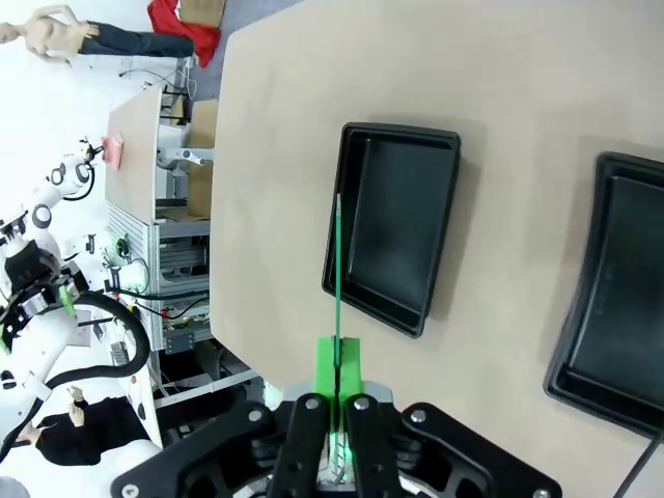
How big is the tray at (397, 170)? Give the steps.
Physical span: about 18.9 cm
Edge pixels: (376, 317), (403, 126)
Span in pixels = sqrt((403 - 376)^2 + (317 - 126)^2) = 193 px
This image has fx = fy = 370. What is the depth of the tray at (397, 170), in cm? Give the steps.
Distance = focal length * physical span / span in pixels = 370 * 18.9 / 193 = 36.2 cm
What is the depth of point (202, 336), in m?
1.784
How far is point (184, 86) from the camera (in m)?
2.817
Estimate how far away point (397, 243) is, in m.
0.377
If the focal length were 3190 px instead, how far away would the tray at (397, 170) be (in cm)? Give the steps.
Distance = focal length * physical span / span in pixels = 3190 * 18.9 / 193 = 312.4 cm
